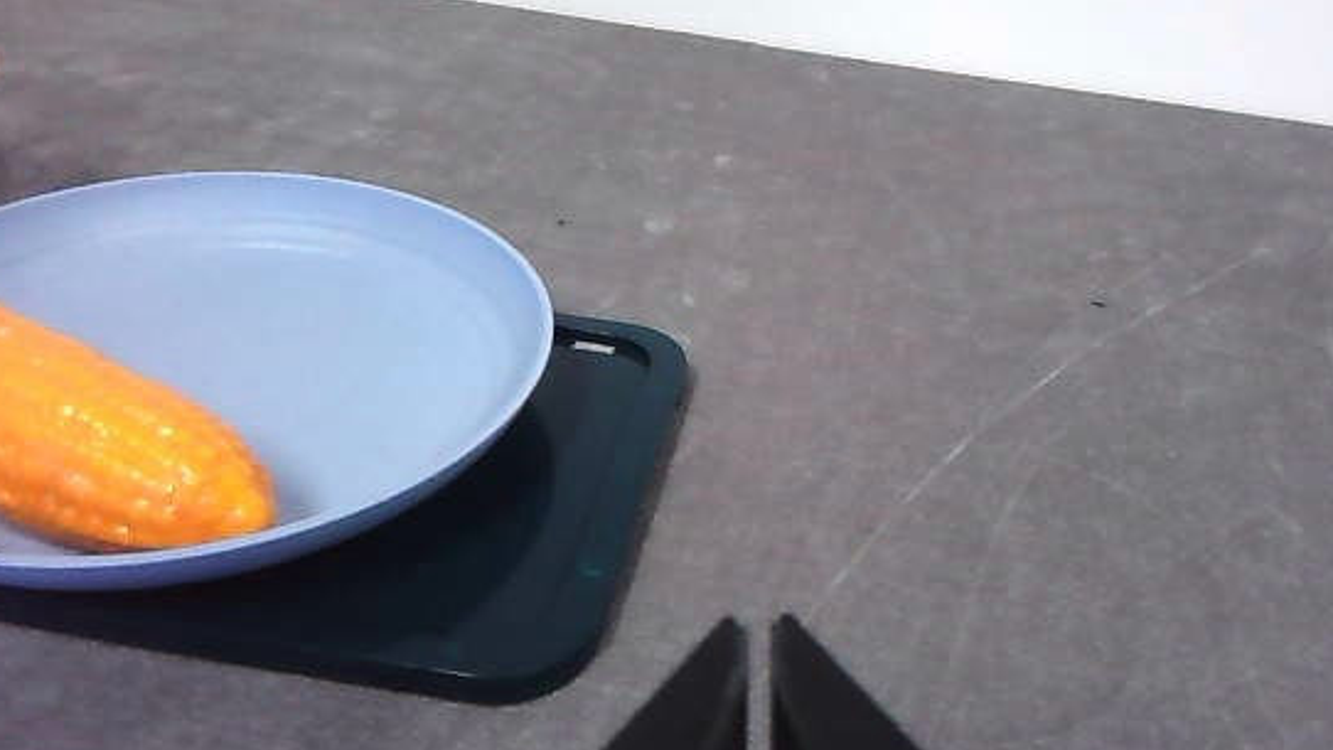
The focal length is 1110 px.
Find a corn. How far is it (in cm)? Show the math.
Pixel: (75, 446)
Endpoints: (44, 534), (124, 370)
Span in pixels = √((124 − 44)² + (534 − 370)²) = 182 px
True span ≈ 4.3 cm
Depth = focal length × true span / span in pixels = 1110 × 4.3 / 182 = 26.2 cm
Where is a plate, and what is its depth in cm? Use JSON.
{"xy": [365, 330], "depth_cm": 36.6}
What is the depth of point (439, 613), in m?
0.276
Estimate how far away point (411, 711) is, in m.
0.255
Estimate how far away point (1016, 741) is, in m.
0.267
